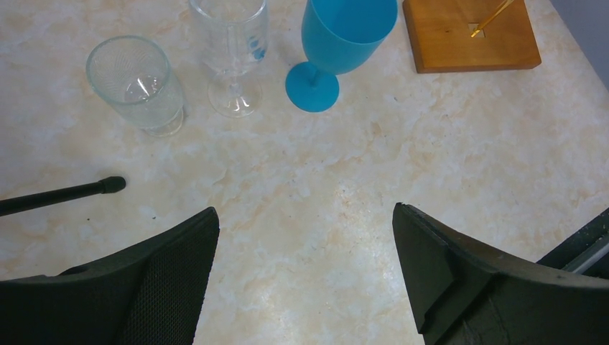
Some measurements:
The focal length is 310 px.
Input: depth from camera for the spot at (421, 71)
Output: approx. 45.8cm
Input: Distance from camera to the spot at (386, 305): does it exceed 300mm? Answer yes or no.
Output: yes
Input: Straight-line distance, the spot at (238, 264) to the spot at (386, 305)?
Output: approx. 19.2cm
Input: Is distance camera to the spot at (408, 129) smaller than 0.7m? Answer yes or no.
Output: yes
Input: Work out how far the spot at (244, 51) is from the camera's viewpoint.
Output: approx. 26.2cm
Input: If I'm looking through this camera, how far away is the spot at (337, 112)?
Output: approx. 42.7cm
